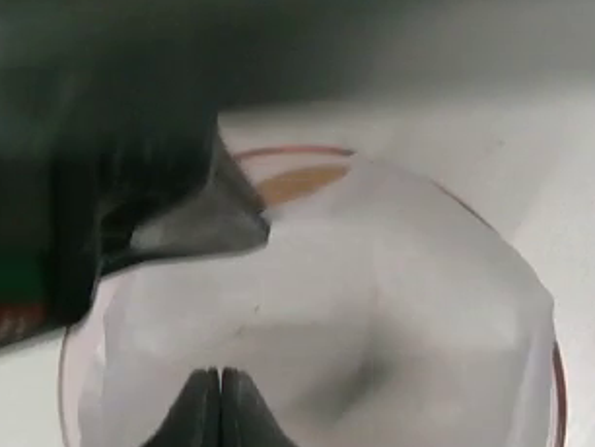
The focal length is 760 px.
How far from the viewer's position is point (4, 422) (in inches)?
15.88

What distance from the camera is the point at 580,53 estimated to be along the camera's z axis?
1.216ft

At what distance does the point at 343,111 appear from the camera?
1.253 ft

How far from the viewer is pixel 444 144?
377mm

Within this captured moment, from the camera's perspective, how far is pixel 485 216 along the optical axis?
1.228 feet
